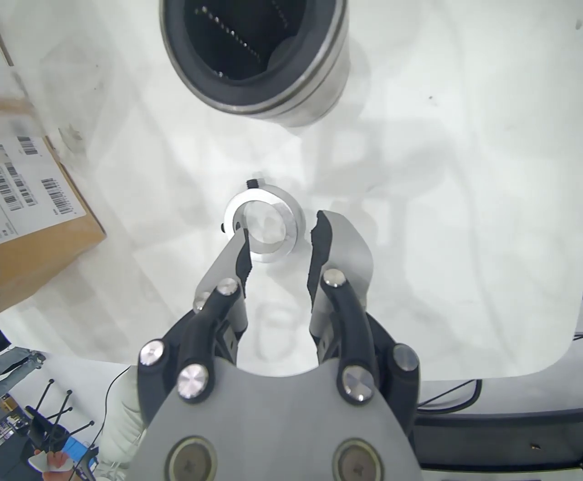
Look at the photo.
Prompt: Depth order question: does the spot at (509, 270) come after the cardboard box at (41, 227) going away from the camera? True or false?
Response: False

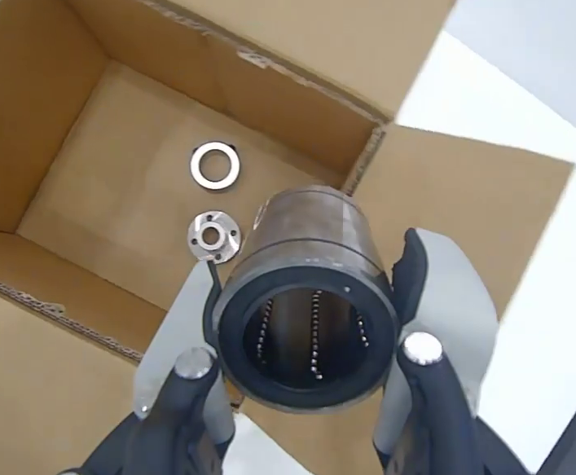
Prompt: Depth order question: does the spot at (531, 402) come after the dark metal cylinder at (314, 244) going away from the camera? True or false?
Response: True

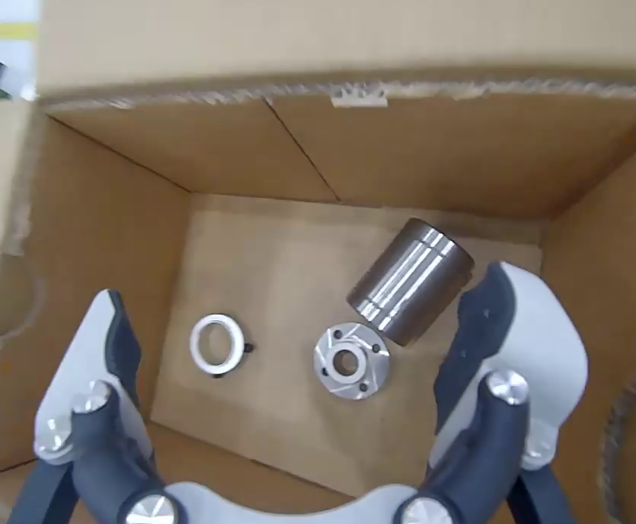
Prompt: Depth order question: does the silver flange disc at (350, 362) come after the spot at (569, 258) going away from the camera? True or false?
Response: True

